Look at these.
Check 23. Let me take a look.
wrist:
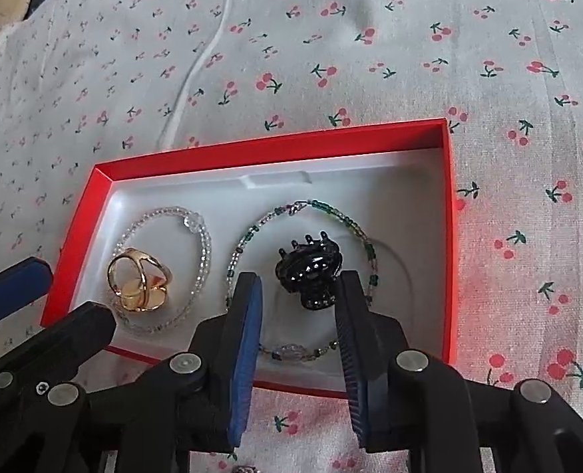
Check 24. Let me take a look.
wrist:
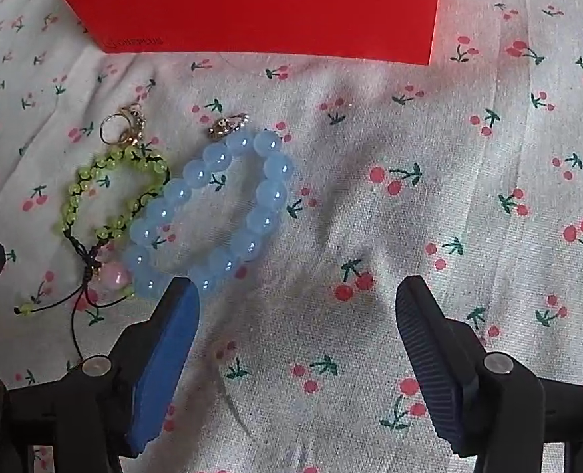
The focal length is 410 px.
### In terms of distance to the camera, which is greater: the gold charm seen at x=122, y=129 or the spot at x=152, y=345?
gold charm seen at x=122, y=129

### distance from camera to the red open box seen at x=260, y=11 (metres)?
0.153

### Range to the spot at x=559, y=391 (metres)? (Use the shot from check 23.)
0.122

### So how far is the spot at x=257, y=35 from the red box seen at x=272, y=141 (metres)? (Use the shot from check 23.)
0.159

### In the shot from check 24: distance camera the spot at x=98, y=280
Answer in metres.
0.159

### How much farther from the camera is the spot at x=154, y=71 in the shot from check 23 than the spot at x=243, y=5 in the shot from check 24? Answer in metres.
0.155

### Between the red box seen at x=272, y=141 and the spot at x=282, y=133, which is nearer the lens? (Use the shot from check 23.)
red box seen at x=272, y=141

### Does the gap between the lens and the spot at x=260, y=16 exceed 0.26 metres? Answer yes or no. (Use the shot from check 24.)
no

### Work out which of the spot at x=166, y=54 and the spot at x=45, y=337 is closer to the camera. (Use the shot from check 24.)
spot at x=45, y=337

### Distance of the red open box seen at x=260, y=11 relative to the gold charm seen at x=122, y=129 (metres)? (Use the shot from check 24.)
0.087

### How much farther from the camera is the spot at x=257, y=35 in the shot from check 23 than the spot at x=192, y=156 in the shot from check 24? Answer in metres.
0.102

